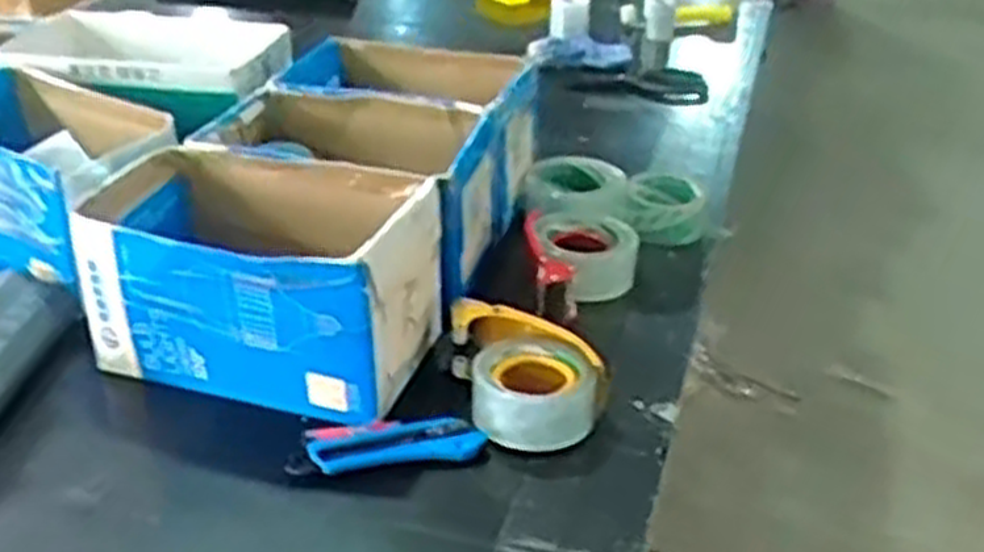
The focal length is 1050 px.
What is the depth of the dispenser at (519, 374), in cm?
89.3
